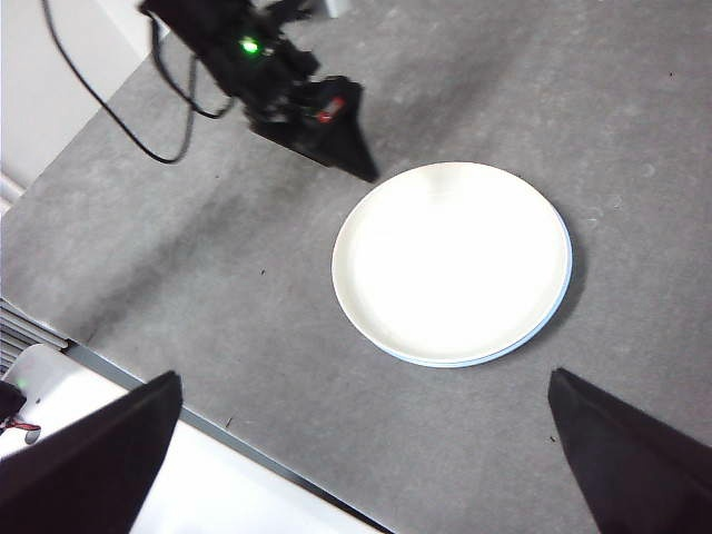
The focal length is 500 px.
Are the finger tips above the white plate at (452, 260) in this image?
No.
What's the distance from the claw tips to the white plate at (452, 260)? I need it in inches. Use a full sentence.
The straight-line distance between the gripper tips and the white plate is 13.7 in.
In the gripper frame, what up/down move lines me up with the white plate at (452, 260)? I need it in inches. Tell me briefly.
The gripper should go 3.6 in down.
